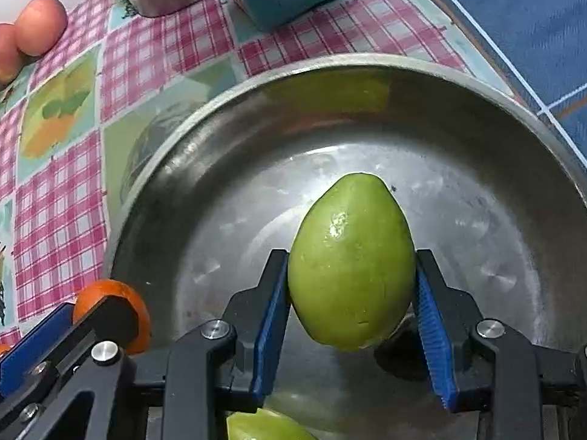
[request] Across the image, toward the green fruit at (350, 261), which way does the orange at (118, 288) need to go? Left or right?
[reply] right
[request] Is the width of the green fruit at (350, 261) larger than 9 cm?
[reply] no
